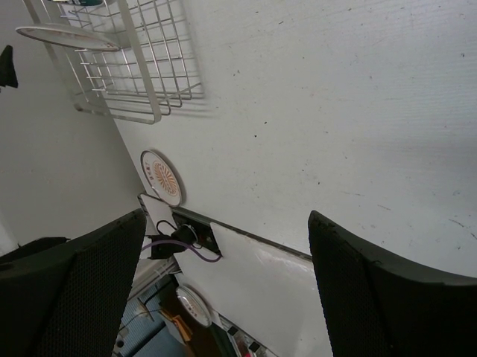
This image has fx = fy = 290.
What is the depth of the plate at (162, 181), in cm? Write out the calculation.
Actual span: about 17.5 cm
Edges: (146, 151), (177, 205)
Span in pixels = sqrt((177 - 146)^2 + (205 - 151)^2) = 62 px
Distance = focal length * actual span / span in pixels = 290 * 17.5 / 62 = 81.9 cm
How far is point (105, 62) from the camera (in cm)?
71.9
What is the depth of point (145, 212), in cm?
111.5
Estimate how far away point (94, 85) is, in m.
0.85
